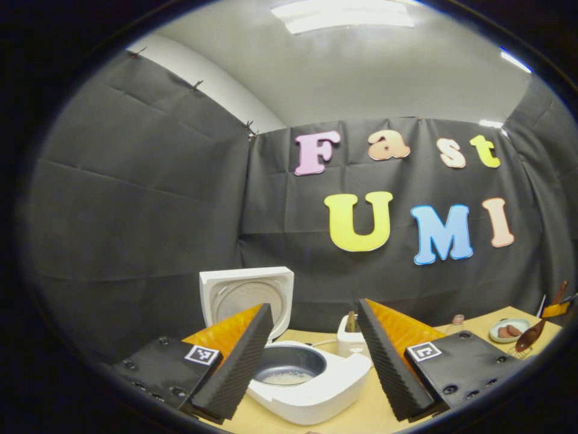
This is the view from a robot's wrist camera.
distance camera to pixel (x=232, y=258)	1099 mm
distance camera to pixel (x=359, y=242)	863 mm
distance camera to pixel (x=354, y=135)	1065 mm
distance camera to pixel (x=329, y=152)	1112 mm
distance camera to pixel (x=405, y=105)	1905 mm
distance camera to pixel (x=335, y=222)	941 mm
